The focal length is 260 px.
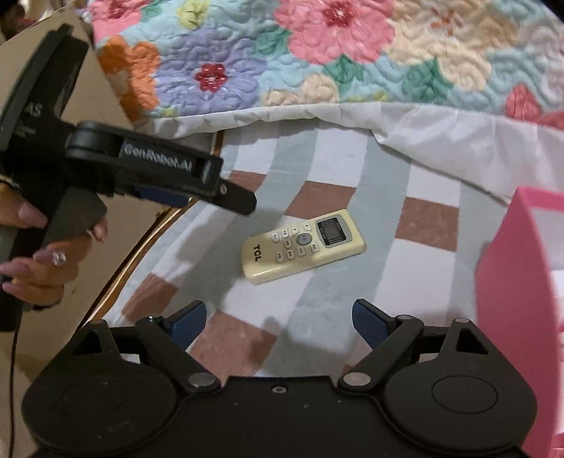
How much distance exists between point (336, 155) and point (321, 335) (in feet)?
0.772

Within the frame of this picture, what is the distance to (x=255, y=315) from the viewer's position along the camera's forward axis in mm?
239

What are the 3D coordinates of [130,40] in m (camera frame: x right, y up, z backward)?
(-0.220, 0.305, -0.260)

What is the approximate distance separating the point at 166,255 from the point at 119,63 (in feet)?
1.029

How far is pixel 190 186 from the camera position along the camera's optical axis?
0.132 meters

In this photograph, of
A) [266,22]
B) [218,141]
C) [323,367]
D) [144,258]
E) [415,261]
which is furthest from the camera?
[218,141]

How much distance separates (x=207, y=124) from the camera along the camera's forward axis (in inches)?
13.85

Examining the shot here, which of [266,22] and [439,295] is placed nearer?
[439,295]

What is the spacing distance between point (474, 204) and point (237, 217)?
0.298 meters

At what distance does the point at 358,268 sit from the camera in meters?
0.240

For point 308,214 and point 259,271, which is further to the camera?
point 308,214

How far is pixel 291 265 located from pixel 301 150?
0.188 meters

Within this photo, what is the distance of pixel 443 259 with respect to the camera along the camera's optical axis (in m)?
0.219

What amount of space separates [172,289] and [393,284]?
0.239 metres

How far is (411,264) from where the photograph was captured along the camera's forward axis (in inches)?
8.91

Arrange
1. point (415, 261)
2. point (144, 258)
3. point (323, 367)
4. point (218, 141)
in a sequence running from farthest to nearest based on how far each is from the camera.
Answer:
point (218, 141) → point (144, 258) → point (415, 261) → point (323, 367)

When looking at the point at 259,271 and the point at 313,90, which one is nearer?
the point at 259,271

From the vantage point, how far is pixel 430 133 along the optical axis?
24.6 cm

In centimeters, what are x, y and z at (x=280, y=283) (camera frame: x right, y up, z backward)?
(0.4, -3.9, -25.4)

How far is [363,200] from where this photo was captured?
0.295m

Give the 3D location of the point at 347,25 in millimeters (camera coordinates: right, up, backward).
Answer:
(86, 266, -229)

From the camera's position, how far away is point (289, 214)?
1.036 ft

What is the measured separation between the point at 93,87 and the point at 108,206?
17.3 cm
